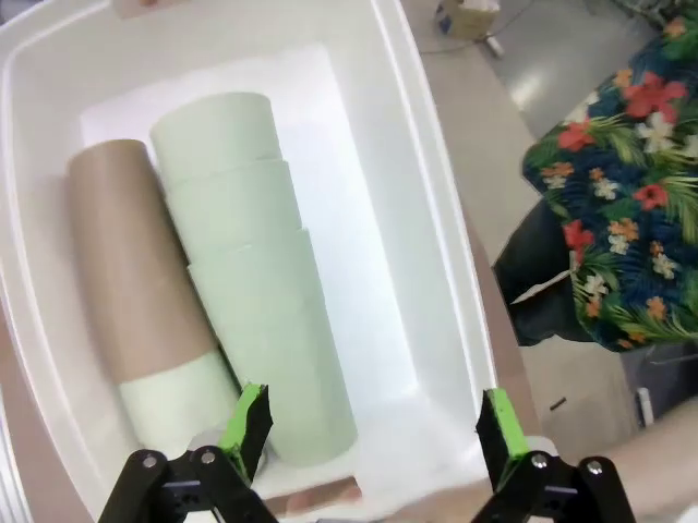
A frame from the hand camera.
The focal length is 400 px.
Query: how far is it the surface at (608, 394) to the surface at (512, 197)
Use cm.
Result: Roughly 98.9 cm
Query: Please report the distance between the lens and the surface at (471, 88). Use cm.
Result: Roughly 177.3 cm
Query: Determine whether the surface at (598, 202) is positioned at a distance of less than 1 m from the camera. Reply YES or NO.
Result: YES
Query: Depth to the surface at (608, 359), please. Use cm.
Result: Roughly 145.2 cm
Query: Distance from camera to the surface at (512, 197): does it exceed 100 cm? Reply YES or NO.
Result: YES
